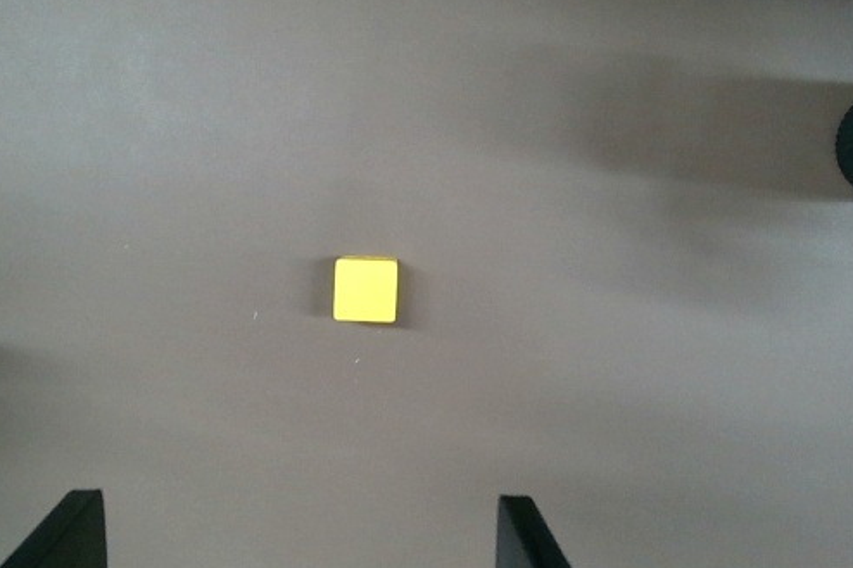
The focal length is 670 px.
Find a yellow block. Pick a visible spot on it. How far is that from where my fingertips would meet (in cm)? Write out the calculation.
Where the fingertips would meet: pixel (307, 511), depth: about 16.4 cm
Yellow block: pixel (365, 278), depth: about 53.2 cm
Ahead = object depth - fingertip depth = 53.2 - 16.4 = 36.8 cm
Right of the fingertips: about 2.2 cm
Down from the fingertips: about -5.2 cm
Straight-line distance = sqrt(ahead^2 + right^2 + down^2) = sqrt(36.8^2 + 2.2^2 + (-5.2)^2) = 37.2 cm
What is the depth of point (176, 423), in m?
0.601
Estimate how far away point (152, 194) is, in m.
0.586
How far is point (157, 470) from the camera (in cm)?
60.6
